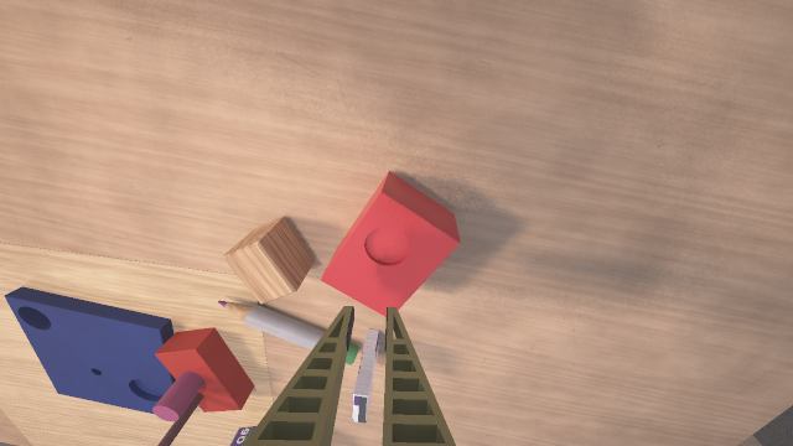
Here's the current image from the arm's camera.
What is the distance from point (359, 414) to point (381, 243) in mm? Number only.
140
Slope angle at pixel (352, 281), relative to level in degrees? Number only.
0
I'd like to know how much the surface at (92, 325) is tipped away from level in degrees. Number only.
0
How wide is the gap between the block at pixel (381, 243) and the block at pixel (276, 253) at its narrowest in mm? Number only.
22
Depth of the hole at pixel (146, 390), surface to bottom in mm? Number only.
6
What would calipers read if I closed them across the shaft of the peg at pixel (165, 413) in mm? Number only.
23
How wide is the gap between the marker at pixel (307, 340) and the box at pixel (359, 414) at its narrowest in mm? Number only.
7
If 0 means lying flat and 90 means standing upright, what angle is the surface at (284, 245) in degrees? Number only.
90
